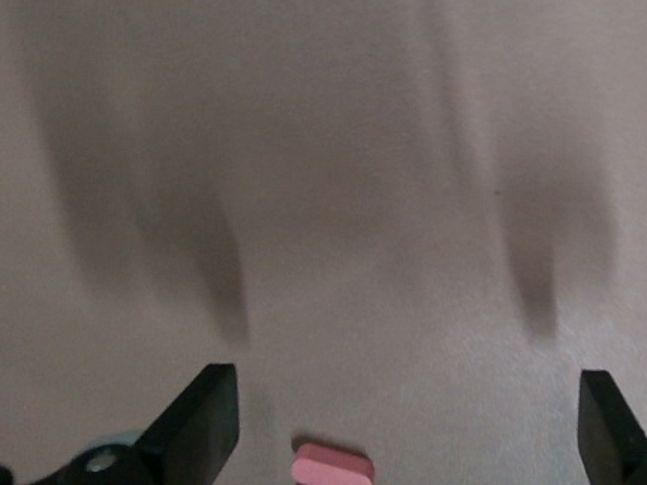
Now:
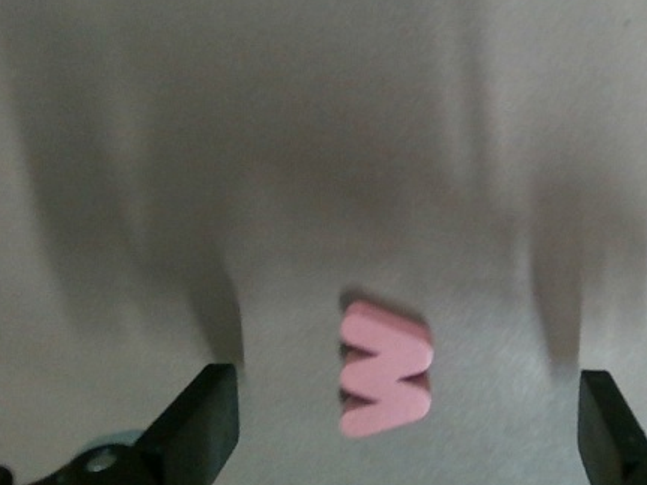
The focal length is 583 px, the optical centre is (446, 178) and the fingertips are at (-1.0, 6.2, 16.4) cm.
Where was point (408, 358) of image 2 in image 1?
out of view
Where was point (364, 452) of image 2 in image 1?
out of view
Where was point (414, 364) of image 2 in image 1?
out of view
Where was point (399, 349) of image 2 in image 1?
[344, 484]
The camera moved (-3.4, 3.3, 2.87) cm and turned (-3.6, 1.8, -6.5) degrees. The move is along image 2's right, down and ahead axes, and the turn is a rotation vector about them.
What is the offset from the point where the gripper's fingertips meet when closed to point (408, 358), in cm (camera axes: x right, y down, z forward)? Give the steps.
In image 1: out of view, so can't triangulate
Depth ~ 15.0 cm
Right of the camera = (x - centre x) * depth / focal length = (408 - 446) * 15.0 / 583 = -1.0 cm
Down from the camera = (y - centre y) * depth / focal length = (358 - 178) * 15.0 / 583 = 4.6 cm
From the fingertips = (right, down, depth) - fingertips = (-1.0, 4.6, 15.0) - (-1.0, 6.2, 16.4) = (0.0, -1.6, -1.4) cm
Would closing now pinch that exact spot? maybe
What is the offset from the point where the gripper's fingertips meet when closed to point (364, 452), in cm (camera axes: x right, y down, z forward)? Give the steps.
In image 1: out of view, so can't triangulate
Depth ~ 16.3 cm
Right of the camera = (x - centre x) * depth / focal length = (364 - 446) * 16.3 / 583 = -2.3 cm
Down from the camera = (y - centre y) * depth / focal length = (452 - 178) * 16.3 / 583 = 7.7 cm
From the fingertips = (right, down, depth) - fingertips = (-2.3, 7.7, 16.3) - (-1.0, 6.2, 16.4) = (-1.3, 1.5, -0.1) cm
Would closing now pinch that exact spot? maybe
